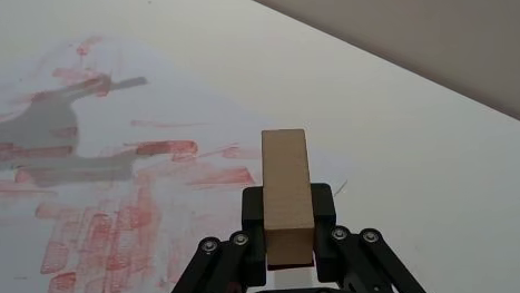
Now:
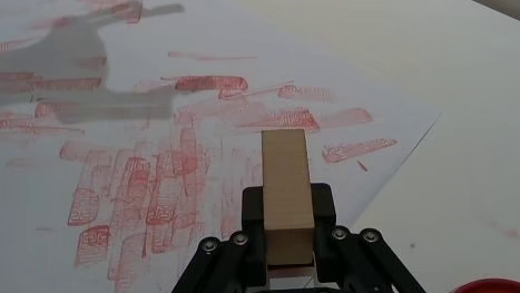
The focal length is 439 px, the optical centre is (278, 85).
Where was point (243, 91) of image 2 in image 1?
[193, 154]
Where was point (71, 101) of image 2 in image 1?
[46, 167]
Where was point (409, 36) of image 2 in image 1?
[338, 99]
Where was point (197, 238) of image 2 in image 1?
[148, 280]
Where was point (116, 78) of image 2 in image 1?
[85, 145]
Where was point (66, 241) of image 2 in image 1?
[38, 286]
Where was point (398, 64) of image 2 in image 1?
[326, 125]
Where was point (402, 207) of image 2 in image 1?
hidden
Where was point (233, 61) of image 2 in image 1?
[186, 127]
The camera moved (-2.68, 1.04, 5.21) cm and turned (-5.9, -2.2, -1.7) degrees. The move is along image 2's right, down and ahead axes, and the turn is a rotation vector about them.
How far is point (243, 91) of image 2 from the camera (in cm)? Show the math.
Match in image 1: (193, 154)
Lens distortion: small
Without the rotation = (193, 154) rotated by (5.9, 2.2, 1.7) degrees = (210, 106)
Disparity in x = 210 - 243 = -33 px
Pixels from centre = 210 - 278 = -68 px
Depth = (focal length * move right - pixels from centre * move ahead) / disparity = (439 * (-2.68) - (-68) * 5.21) / (-33) = (-1176.52 - (-354.28)) / (-33) = -822.24 / (-33) = 24.9 cm
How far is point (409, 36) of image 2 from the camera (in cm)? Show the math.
Match in image 1: (338, 99)
Lens distortion: small
Without the rotation = (338, 99) rotated by (5.9, 2.2, 1.7) degrees = (356, 56)
Disparity in x = 356 - 409 = -53 px
Pixels from centre = 356 - 278 = 78 px
Depth = (focal length * move right - pixels from centre * move ahead) / disparity = (439 * (-2.68) - 78 * 5.21) / (-53) = (-1176.52 - 406.38) / (-53) = -1582.9 / (-53) = 29.9 cm
